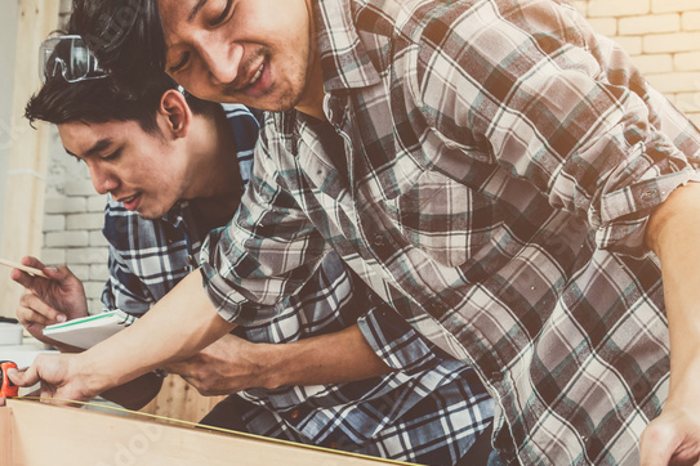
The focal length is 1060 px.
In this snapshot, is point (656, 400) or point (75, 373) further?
point (75, 373)

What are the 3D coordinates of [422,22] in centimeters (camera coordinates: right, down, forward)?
(11, -32, 162)

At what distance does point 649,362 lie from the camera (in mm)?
1468

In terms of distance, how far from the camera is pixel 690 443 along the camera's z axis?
1.08 meters

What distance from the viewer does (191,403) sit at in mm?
2000

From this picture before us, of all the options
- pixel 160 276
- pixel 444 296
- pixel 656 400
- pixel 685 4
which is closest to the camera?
pixel 656 400

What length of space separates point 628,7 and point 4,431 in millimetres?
1744

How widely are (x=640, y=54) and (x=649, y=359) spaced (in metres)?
1.27

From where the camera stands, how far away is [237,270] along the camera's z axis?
1978 millimetres

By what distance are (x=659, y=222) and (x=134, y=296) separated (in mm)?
1241

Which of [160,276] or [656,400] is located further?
[160,276]

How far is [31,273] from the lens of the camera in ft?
8.48

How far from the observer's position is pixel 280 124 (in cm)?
184

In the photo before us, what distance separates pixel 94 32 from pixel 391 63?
596 millimetres

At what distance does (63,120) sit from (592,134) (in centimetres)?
122

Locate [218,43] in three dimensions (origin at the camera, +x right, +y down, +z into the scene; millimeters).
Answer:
(-214, -310, 1719)

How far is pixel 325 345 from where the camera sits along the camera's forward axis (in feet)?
6.43

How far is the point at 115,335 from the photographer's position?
206 centimetres

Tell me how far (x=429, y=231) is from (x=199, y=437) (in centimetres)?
51

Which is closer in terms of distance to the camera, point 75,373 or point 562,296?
point 562,296

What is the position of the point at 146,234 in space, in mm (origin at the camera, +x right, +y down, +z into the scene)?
(-431, 4, 2216)

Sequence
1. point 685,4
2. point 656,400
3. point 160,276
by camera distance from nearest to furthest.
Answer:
point 656,400 < point 160,276 < point 685,4

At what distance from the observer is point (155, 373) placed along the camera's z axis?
2.03 metres
